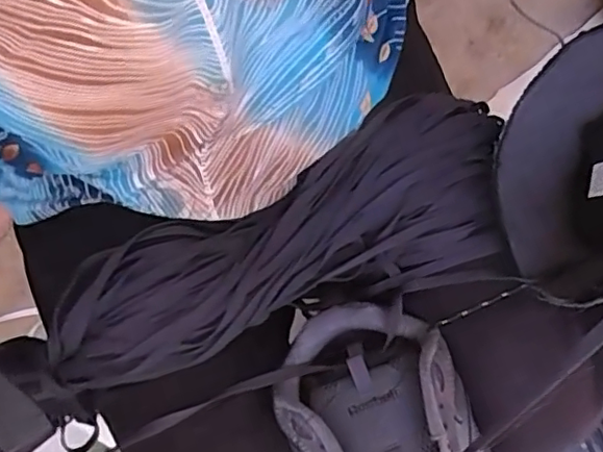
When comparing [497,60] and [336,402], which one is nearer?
[336,402]

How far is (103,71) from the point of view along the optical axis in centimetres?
29.6

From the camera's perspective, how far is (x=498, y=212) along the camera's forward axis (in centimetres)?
42.2

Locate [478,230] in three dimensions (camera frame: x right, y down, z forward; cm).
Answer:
(12.4, 0.3, 41.4)

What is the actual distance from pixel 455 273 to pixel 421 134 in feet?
0.33

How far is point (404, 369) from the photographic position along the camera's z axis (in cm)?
39.1

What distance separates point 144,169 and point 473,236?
8.95 inches

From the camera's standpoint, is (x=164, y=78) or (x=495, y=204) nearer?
(x=164, y=78)

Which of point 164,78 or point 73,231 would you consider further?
point 73,231

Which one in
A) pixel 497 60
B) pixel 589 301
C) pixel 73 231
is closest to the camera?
pixel 589 301

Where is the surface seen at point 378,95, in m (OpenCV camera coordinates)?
(0.057, -0.097, 0.443)

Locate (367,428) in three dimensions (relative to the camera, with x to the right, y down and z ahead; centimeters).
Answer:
(4.2, 12.9, 38.1)

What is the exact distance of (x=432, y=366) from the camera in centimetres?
37.5

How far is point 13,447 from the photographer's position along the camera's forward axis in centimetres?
36.3

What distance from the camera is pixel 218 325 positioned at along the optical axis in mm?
406

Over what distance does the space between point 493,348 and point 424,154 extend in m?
0.15

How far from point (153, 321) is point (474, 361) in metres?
0.24

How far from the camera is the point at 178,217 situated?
42.2cm

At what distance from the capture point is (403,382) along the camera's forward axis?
0.39m

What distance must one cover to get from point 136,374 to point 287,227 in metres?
0.14

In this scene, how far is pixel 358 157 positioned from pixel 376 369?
14.5 centimetres

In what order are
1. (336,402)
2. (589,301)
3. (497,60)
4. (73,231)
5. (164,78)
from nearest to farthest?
(164,78) < (589,301) < (336,402) < (73,231) < (497,60)

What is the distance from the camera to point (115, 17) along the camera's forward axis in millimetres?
274
